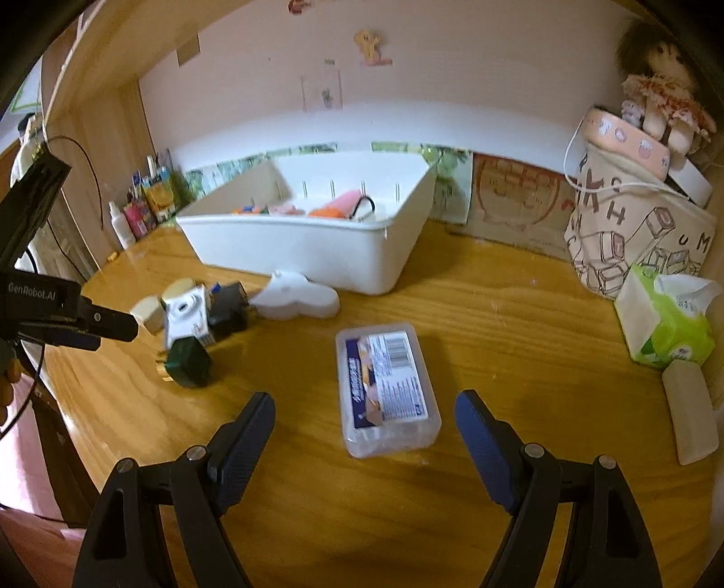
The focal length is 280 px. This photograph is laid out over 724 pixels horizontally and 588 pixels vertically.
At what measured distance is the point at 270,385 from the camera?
0.718ft

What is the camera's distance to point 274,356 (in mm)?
239

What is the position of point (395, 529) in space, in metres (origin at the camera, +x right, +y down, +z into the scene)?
(0.018, 0.130, 0.136)

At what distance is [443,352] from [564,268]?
226 millimetres

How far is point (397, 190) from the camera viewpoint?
0.413m

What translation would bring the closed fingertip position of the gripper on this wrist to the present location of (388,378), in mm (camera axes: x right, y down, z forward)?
(13, 1, 48)

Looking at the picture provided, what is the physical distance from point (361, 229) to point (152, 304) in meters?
0.277

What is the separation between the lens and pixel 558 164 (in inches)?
11.22

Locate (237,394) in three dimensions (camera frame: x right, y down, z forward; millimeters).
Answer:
(-109, 63, 214)

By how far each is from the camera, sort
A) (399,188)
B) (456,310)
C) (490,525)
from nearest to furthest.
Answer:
(490,525) < (456,310) < (399,188)

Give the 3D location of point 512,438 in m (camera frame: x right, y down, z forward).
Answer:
(0.047, 0.039, 0.077)

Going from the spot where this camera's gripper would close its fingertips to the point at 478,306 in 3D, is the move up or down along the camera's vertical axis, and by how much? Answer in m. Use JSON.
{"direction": "up", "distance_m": 0.050}

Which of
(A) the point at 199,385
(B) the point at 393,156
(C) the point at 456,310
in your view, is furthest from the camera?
(B) the point at 393,156

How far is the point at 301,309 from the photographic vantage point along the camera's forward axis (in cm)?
26.5

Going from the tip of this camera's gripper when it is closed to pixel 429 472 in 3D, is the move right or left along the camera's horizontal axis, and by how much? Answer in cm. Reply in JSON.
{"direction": "right", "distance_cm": 4.0}

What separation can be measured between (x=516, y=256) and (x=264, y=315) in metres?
0.310

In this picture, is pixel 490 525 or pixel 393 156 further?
pixel 393 156

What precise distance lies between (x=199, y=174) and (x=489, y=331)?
27.67 inches

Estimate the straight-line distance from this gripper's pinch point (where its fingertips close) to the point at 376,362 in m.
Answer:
0.058

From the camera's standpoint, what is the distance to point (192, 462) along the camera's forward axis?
64 millimetres

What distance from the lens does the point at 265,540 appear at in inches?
5.17

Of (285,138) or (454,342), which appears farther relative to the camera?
(285,138)

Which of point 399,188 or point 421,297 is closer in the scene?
point 421,297

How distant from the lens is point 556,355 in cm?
21.2

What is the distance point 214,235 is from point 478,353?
32.1 centimetres

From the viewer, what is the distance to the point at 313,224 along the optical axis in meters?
0.231

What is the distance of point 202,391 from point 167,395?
4.6 cm
